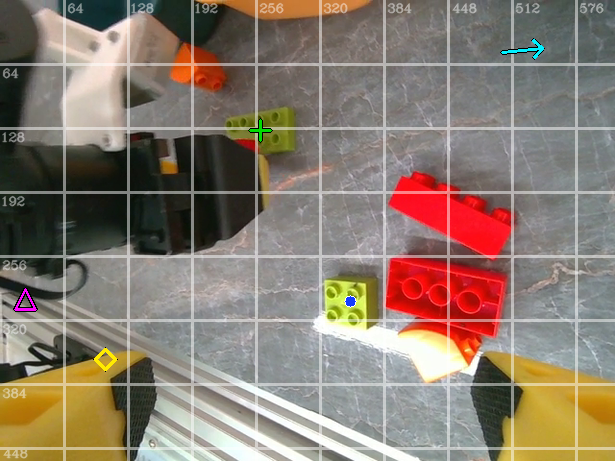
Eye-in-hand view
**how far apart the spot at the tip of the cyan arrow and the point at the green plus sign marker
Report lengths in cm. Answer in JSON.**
{"estimate_cm": 18.8}

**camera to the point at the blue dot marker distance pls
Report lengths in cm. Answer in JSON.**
{"estimate_cm": 24.6}

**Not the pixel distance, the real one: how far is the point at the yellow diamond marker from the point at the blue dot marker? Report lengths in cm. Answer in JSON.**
{"estimate_cm": 17.8}

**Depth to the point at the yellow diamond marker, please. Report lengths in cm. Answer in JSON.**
{"estimate_cm": 8.4}

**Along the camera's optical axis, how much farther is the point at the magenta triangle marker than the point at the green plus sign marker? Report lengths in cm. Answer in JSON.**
{"estimate_cm": 30.3}

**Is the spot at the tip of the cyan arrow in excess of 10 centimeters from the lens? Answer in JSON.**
{"estimate": true}

